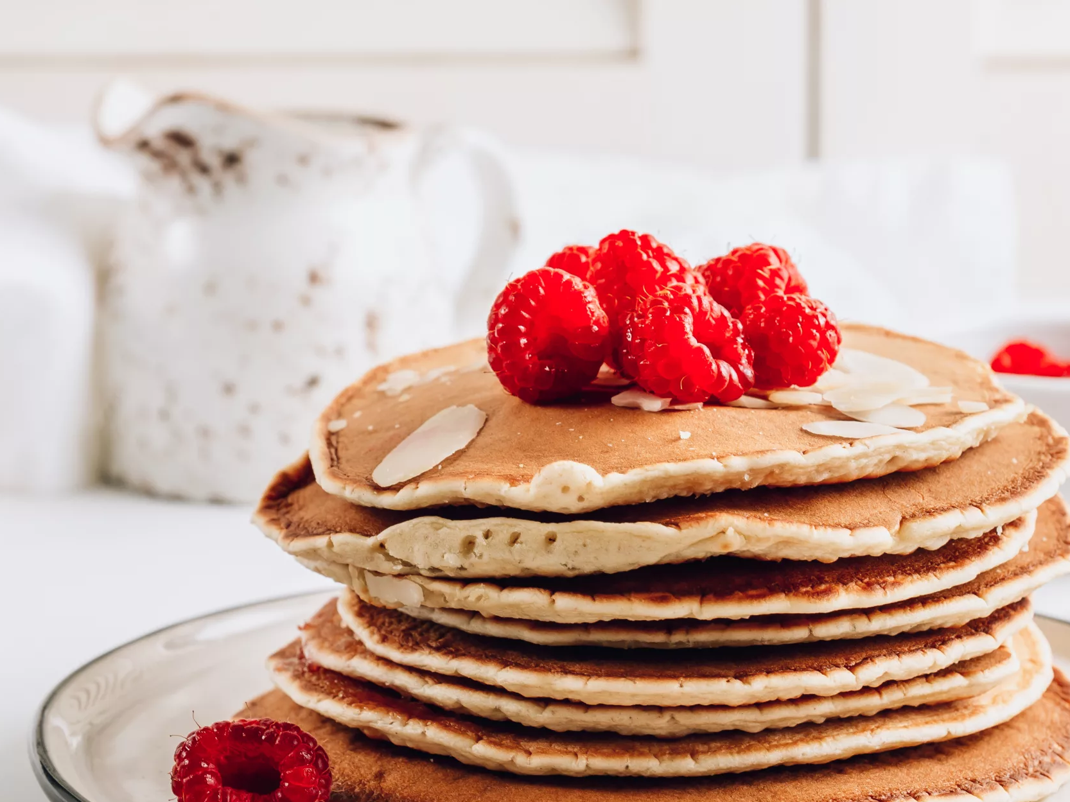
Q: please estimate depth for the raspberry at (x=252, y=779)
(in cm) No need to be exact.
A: 36 cm
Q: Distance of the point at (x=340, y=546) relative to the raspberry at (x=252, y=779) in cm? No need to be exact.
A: 4 cm
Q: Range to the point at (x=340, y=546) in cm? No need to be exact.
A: 36 cm
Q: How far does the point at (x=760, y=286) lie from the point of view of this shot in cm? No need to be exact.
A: 38 cm
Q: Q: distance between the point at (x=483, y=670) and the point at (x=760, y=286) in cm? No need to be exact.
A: 8 cm
